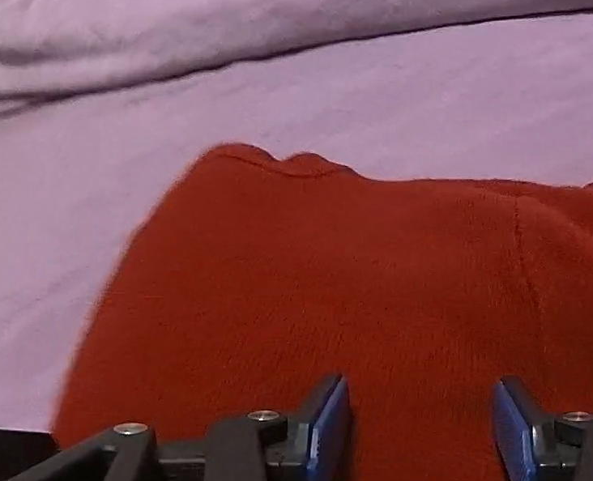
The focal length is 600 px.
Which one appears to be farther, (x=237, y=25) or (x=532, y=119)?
(x=237, y=25)

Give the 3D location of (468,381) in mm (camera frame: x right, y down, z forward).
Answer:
(43, 36, 146)

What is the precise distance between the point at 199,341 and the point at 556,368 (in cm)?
10.4

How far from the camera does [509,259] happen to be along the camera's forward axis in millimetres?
168

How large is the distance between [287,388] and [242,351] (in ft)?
0.068

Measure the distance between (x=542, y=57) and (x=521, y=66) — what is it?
0.023m

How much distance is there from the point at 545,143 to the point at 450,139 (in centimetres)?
6.2

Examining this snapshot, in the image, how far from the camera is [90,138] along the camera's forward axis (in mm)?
563

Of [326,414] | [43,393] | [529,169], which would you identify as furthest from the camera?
[529,169]

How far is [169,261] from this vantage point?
0.215 metres

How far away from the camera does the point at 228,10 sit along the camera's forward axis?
60.7 centimetres

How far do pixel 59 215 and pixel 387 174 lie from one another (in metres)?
0.256

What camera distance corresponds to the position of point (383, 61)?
508 mm

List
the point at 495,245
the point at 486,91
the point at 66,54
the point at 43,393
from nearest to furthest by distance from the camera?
the point at 495,245
the point at 43,393
the point at 486,91
the point at 66,54

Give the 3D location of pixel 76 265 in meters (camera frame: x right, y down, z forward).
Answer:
(-0.145, 0.016, 0.373)

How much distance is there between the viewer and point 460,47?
1.608 feet

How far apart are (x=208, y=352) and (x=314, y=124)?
294 millimetres

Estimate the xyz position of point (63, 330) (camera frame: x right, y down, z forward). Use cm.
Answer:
(-13.3, 4.9, 31.8)

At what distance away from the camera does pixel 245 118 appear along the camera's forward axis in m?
0.489

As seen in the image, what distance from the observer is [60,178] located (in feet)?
1.659

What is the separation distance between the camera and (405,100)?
437mm

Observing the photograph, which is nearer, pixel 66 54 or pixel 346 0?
pixel 346 0
